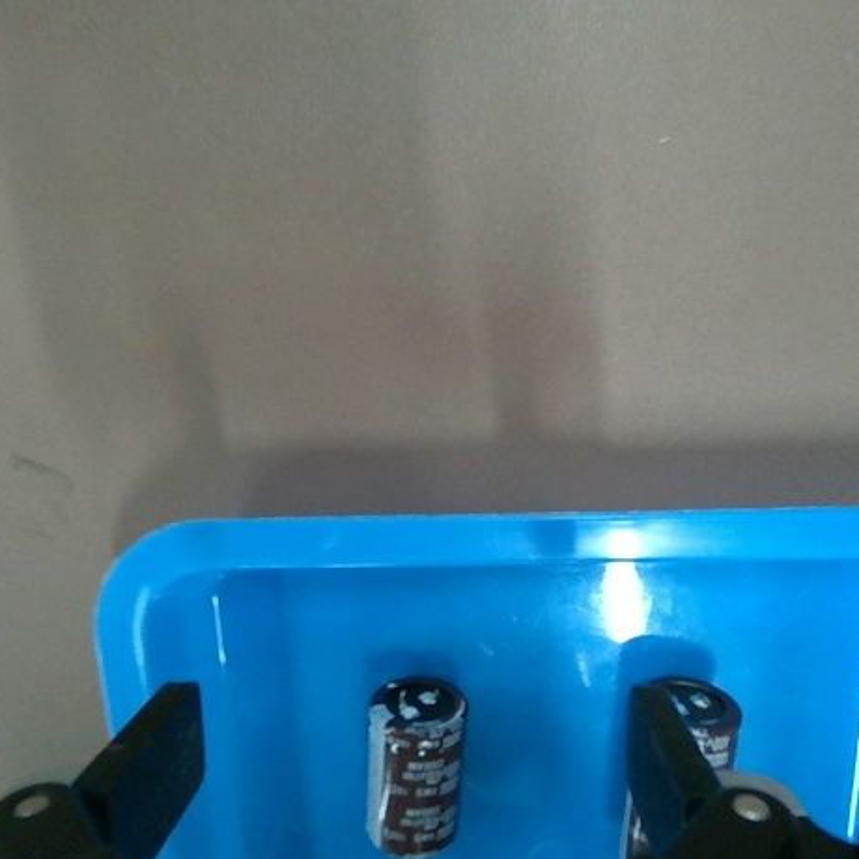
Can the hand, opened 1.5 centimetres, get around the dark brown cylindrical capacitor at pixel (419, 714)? no
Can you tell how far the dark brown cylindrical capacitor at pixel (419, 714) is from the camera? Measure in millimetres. The camera is 214 millimetres from the dark brown cylindrical capacitor at pixel (419, 714).
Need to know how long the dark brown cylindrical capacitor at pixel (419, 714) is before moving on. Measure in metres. close to 0.052 metres
